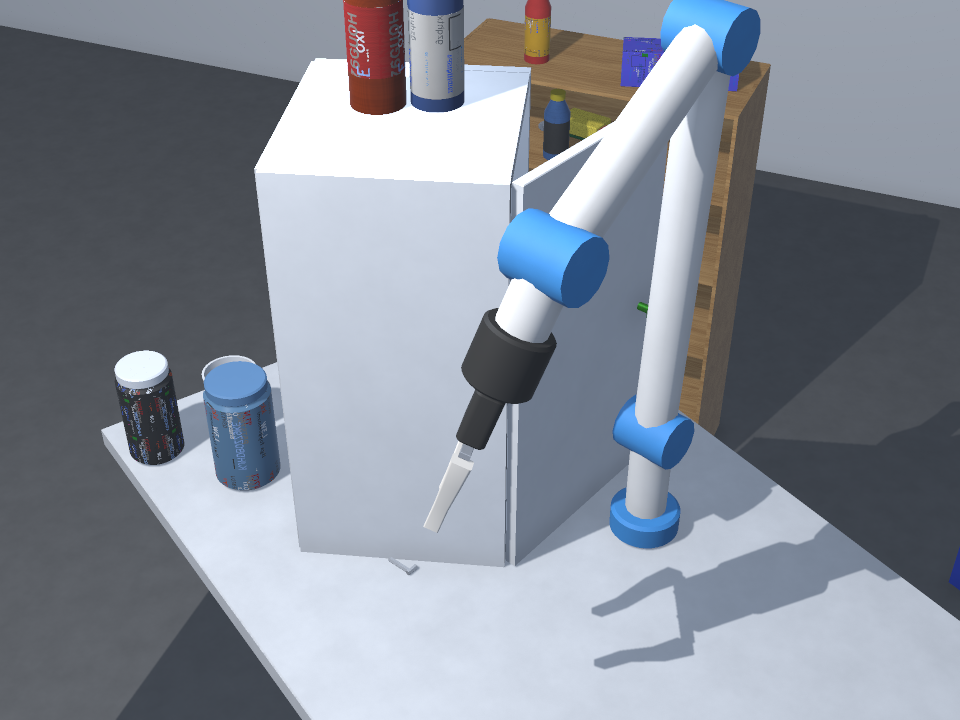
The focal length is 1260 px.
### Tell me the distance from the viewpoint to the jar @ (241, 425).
1.53 meters

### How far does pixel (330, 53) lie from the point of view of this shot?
4.45 meters

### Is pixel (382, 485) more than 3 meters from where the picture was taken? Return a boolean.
false

